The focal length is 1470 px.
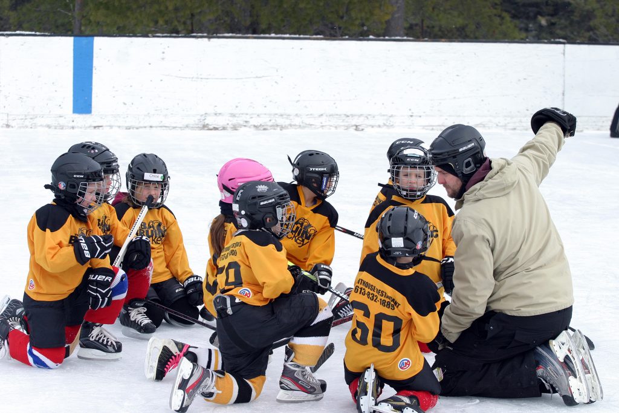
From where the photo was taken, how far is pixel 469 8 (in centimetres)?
3831

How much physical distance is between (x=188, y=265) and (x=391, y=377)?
118 inches

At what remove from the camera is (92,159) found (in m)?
7.01

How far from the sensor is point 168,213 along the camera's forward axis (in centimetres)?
859

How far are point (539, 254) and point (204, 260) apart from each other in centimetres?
442

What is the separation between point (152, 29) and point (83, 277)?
25.0m

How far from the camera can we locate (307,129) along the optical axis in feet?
71.6

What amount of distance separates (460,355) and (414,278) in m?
0.85

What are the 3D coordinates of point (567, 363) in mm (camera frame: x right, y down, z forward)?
(1048, 639, 5992)

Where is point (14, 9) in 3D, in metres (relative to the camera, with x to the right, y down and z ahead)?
(-7.42, -4.96, 37.16)

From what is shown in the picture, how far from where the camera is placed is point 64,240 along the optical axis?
667 cm

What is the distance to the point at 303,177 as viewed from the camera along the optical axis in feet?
26.1

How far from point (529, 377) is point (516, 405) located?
0.17m

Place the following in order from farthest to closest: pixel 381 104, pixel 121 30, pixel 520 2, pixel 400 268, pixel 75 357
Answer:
pixel 520 2
pixel 121 30
pixel 381 104
pixel 75 357
pixel 400 268

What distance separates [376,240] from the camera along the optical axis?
7.04 m

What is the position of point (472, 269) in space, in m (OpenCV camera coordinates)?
(0.66, 0.26, 5.97)

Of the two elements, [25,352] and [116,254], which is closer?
[25,352]

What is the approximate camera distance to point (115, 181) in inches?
289

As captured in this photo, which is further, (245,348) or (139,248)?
(139,248)

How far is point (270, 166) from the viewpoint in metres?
16.5

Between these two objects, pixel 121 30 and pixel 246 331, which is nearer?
pixel 246 331

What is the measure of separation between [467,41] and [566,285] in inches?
657

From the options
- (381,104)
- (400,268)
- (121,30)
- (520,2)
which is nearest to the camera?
(400,268)
